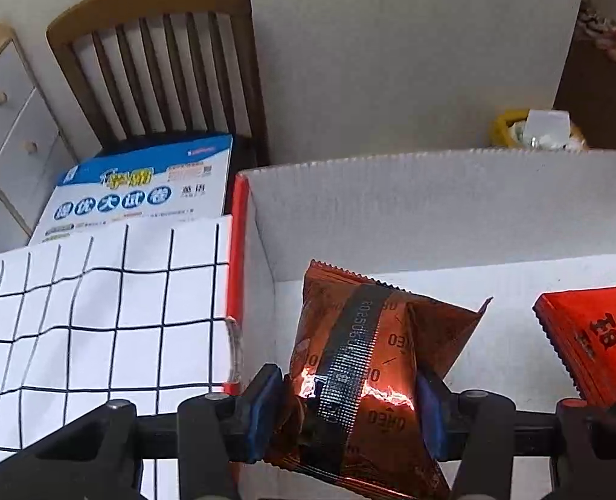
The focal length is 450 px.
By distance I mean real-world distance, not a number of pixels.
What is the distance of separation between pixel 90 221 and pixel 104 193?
0.077 metres

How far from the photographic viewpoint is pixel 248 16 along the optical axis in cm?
70.6

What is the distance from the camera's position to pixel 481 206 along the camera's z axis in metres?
0.257

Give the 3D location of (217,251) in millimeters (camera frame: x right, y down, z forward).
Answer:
(-69, 1, 342)

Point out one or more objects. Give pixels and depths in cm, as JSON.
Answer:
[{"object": "coppery-brown foil snack packet", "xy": [368, 377], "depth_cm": 13.1}, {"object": "white corrugated box", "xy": [446, 208], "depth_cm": 25.8}]

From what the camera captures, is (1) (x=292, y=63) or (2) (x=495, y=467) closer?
(2) (x=495, y=467)

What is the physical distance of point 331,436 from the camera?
0.424ft

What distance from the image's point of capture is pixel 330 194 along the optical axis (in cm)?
24.8

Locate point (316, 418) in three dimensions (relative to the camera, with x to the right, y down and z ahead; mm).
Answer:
(2, 51, 132)

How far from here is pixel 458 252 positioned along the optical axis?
0.961 ft

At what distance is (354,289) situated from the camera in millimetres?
150

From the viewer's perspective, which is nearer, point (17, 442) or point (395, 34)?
point (17, 442)

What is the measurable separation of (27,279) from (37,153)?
2.112 ft

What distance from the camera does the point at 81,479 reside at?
0.203 feet

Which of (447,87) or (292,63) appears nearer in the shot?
(292,63)

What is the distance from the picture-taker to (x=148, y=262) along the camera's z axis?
341 millimetres

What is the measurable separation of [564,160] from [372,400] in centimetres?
18.9

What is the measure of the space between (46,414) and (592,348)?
0.336 meters
